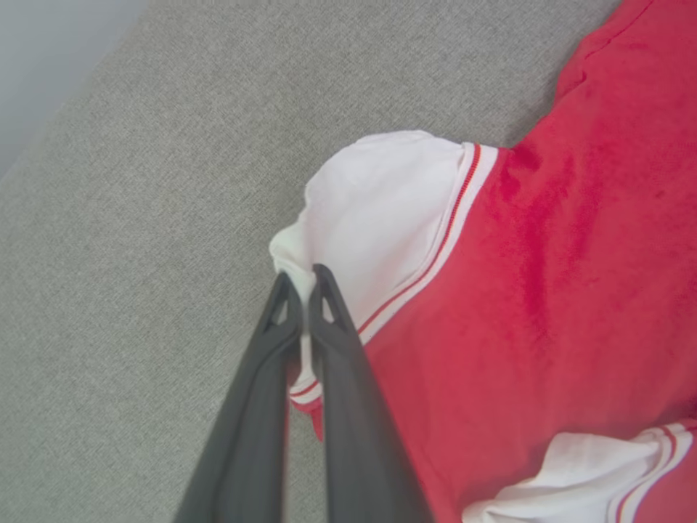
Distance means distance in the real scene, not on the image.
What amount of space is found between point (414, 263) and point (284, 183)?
0.086 m

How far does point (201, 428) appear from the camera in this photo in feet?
0.671

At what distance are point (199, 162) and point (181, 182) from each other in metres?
0.017

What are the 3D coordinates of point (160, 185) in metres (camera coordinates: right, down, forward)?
(-0.116, -0.047, 0.211)

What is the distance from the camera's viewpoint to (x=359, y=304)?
0.181 m

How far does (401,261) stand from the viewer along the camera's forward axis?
186mm

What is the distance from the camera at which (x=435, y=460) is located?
196 millimetres

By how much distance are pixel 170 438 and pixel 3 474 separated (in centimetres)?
13.8

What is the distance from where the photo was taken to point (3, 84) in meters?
0.314

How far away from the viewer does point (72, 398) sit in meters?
0.213

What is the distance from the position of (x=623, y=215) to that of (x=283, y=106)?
0.193 metres

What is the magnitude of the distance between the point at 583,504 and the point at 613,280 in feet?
0.369

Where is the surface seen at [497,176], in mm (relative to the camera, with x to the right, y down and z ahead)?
(79, -45, 191)

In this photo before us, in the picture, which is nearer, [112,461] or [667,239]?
[667,239]

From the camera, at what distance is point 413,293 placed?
0.632 ft

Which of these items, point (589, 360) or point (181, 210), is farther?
point (181, 210)

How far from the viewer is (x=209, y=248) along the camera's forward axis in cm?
20.6

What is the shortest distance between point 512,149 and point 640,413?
150mm

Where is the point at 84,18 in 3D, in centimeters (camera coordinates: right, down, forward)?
(-25.8, -23.9, 31.4)

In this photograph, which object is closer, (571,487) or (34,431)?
(571,487)

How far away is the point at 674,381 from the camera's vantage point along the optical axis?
183 millimetres
